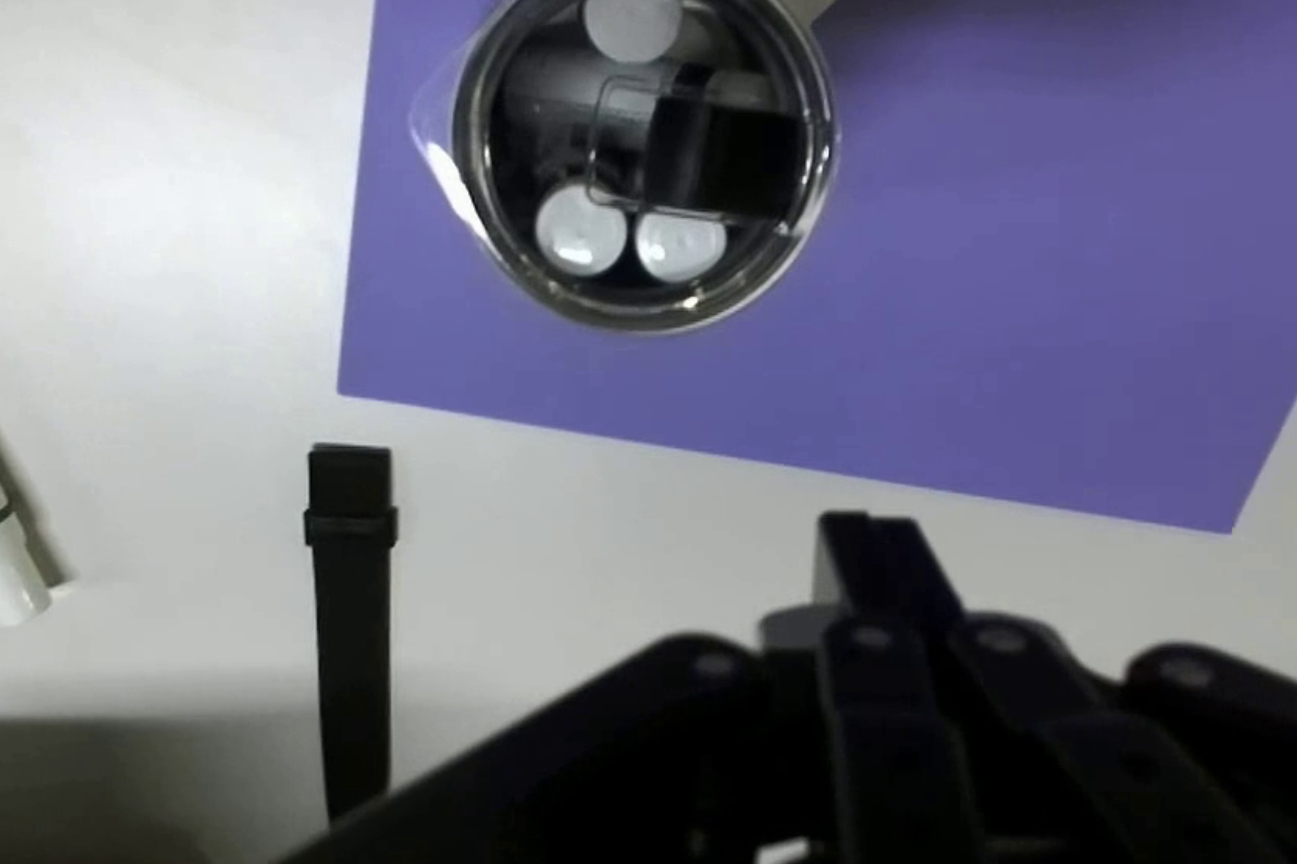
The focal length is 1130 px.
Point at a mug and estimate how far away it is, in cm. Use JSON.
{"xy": [645, 138], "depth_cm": 25.1}
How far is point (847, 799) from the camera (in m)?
0.093
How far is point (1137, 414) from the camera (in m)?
0.402
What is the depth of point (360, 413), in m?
0.374
